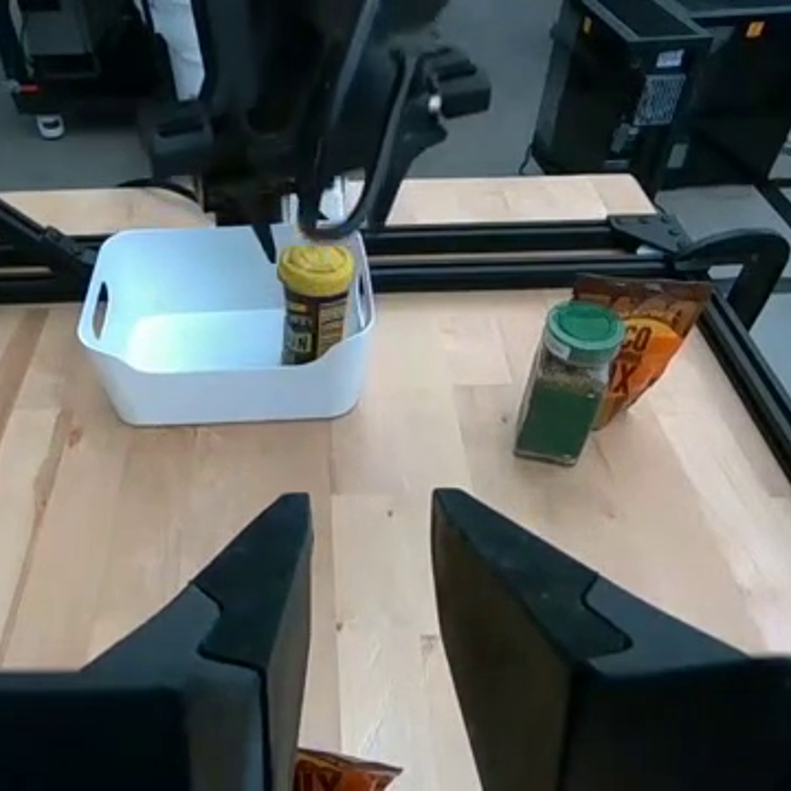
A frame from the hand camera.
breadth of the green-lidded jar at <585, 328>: 4 cm
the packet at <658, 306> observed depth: 43 cm
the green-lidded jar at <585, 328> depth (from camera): 42 cm
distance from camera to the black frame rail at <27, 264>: 63 cm
